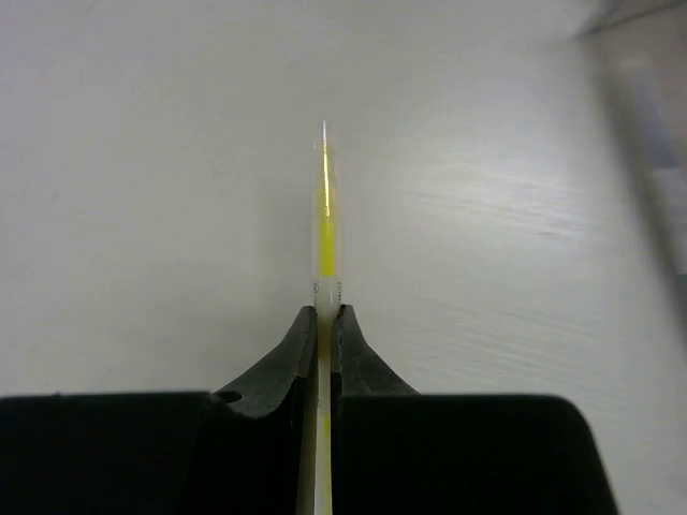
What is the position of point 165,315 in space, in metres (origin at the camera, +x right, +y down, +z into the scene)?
(-0.096, 0.030, 0.226)

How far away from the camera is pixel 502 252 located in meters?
0.207

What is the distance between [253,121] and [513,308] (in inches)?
6.38

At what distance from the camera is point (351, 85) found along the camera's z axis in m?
0.215

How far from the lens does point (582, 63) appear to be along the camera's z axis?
0.202 m

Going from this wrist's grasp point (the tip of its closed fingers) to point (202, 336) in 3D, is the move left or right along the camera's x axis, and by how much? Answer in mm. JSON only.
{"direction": "left", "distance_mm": 70}

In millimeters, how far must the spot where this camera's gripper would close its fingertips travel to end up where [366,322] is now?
68

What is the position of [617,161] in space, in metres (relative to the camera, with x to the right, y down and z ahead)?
(0.129, -0.047, 0.199)

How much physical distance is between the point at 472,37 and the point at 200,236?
0.172 metres

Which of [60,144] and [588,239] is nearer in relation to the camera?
[588,239]

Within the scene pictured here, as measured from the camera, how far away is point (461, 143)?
0.686 ft

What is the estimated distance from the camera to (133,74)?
229 mm

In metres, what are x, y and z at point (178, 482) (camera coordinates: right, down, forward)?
(-0.012, 0.016, 0.030)

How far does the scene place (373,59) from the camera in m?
0.214

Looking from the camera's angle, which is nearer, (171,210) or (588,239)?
(588,239)

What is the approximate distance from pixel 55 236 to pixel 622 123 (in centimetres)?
29.9

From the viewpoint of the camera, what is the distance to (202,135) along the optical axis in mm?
224

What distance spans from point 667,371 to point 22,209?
345 mm

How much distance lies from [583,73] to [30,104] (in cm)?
29.3

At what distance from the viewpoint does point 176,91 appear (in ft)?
0.741

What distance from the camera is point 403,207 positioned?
0.212 metres

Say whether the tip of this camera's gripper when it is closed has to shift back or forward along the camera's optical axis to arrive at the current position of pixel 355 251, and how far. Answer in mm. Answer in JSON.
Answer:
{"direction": "forward", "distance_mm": 65}

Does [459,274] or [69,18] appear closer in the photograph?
[459,274]

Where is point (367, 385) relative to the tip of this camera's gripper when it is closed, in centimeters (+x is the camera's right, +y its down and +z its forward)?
(0.9, 0.4, -7.0)

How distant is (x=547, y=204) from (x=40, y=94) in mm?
278
